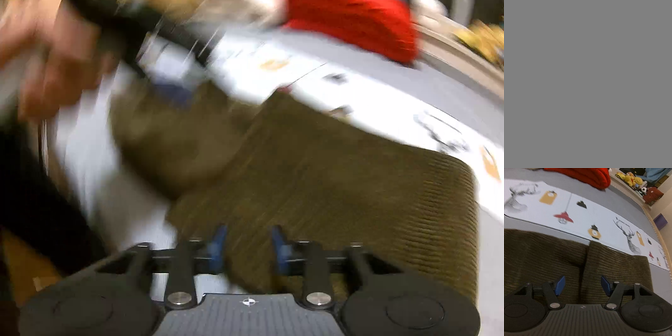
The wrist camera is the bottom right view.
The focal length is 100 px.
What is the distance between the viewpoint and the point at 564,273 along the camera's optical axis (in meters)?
0.231

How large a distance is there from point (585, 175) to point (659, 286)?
3.211 ft

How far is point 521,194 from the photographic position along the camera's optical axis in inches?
11.50

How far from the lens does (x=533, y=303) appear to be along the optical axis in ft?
0.177

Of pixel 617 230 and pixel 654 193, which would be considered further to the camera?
pixel 654 193

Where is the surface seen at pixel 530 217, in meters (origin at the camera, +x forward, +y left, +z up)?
(0.272, 0.193, 0.118)

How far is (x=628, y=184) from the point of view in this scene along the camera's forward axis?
1.127 meters

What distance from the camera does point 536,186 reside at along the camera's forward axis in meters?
0.360

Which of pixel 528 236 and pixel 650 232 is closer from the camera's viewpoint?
pixel 528 236

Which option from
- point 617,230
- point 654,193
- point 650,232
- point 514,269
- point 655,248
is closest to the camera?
point 514,269

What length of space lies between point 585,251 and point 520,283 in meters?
0.188

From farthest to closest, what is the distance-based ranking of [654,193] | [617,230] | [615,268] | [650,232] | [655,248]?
1. [654,193]
2. [650,232]
3. [655,248]
4. [617,230]
5. [615,268]

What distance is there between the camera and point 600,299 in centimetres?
21.1

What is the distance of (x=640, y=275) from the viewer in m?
0.318

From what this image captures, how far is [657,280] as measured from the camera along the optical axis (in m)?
0.497

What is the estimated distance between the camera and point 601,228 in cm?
42.8

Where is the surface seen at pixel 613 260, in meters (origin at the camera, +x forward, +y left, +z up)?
(0.269, -0.073, -0.023)

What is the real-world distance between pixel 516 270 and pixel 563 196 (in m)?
0.408

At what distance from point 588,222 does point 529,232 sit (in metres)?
0.254

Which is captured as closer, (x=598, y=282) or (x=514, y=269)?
(x=514, y=269)

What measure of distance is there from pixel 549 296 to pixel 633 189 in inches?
68.70

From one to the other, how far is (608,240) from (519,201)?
1.354ft

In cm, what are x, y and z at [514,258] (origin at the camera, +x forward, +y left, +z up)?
(17.5, 16.9, -1.5)
